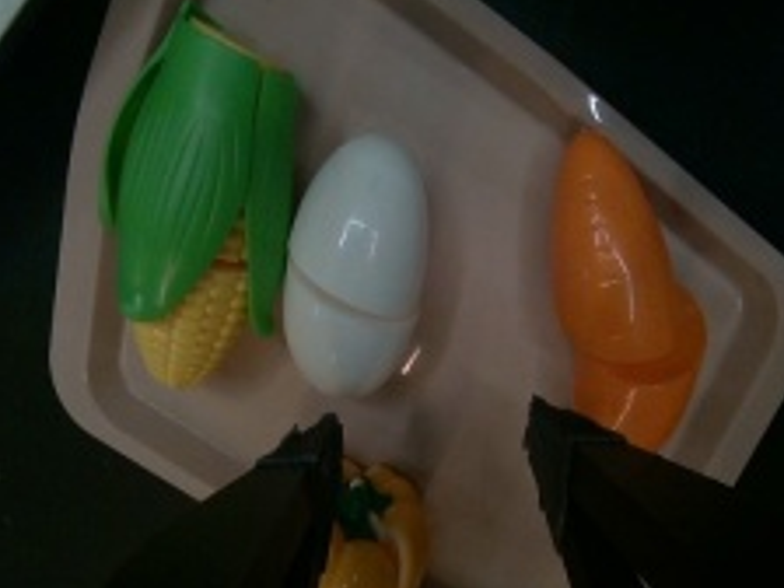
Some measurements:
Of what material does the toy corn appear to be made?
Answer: The toy corn appears to be made of plastic.
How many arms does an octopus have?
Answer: Eight arms
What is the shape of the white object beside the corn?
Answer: The white object is oval.
Measure the straight-line distance from the carrot at pixel (614,274) to the pink tray at pixel (488,134). A rough figure will do. Say it as you would aloud.
Answer: five centimetres
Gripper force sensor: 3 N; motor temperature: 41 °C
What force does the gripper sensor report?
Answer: 3 N
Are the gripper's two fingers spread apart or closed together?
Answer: The gripper's two fingers are spread apart.
